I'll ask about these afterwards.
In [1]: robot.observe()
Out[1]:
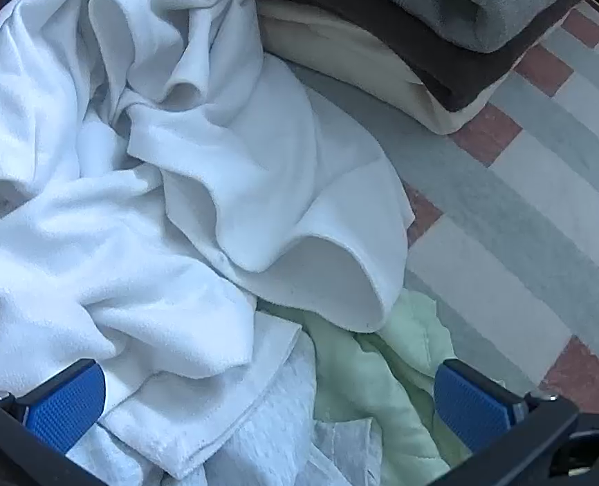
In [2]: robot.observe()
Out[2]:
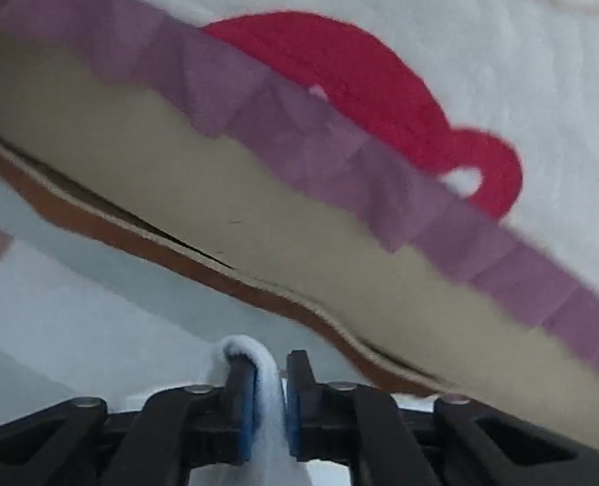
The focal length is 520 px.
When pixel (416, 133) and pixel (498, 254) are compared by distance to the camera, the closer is pixel (416, 133).
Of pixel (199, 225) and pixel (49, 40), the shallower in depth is pixel (49, 40).
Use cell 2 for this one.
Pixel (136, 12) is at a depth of 216 millimetres.
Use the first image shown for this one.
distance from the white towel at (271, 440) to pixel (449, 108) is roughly 238 millimetres
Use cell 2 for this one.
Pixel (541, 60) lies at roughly 225 millimetres from the camera.
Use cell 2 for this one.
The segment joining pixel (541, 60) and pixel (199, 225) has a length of 205 millimetres.
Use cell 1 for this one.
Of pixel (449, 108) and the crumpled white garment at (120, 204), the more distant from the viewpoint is pixel (449, 108).
